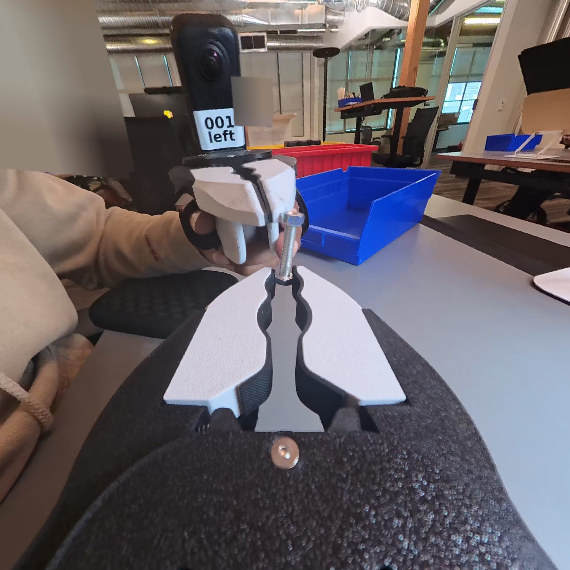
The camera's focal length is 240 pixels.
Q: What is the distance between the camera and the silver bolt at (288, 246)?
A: Its depth is about 11.6 cm.
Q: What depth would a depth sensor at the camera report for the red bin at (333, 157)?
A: It's roughly 76.1 cm from the lens.
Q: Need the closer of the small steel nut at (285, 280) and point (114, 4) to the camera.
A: The small steel nut at (285, 280), it seems.
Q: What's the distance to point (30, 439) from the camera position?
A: The depth is 17.2 cm.
